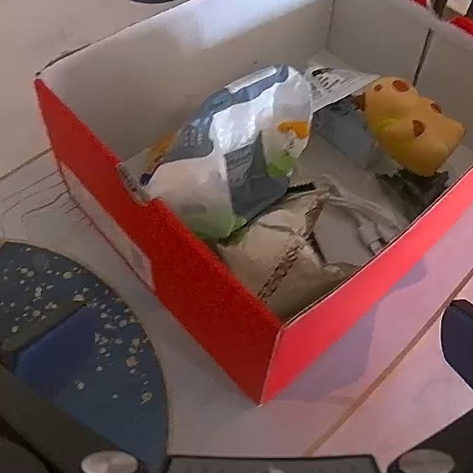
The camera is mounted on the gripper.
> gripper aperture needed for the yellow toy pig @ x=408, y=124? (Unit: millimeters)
My estimate is 46 mm.
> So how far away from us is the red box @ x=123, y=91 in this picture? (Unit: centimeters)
About 36.0 cm.
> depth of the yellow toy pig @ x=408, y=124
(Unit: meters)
0.351 m or so.
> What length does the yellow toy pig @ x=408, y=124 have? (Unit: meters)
I'd guess 0.073 m.
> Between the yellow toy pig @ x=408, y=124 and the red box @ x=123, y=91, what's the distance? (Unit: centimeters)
Roughly 19.4 cm.
